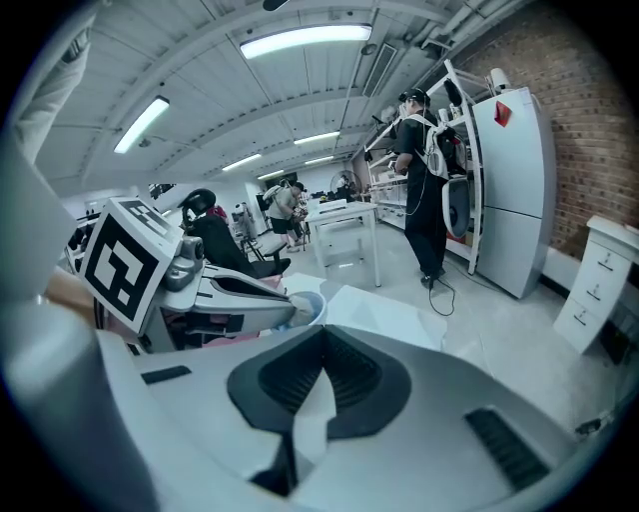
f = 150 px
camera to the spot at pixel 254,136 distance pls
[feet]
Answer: 9.8 ft
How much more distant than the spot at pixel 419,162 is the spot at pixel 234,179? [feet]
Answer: 12.0 ft
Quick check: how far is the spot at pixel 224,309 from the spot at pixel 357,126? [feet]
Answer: 17.7 ft
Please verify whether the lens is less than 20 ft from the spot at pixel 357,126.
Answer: yes
